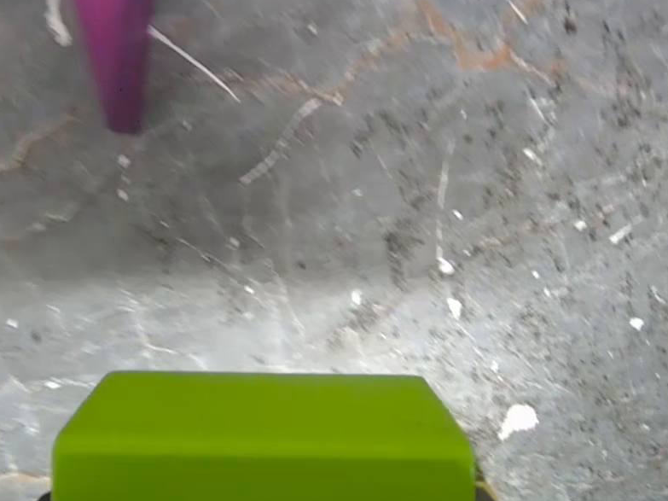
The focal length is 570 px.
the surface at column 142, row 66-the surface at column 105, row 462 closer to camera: the surface at column 105, row 462
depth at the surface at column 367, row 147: 17cm
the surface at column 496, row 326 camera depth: 18cm
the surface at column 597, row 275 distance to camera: 18cm
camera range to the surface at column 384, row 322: 18cm
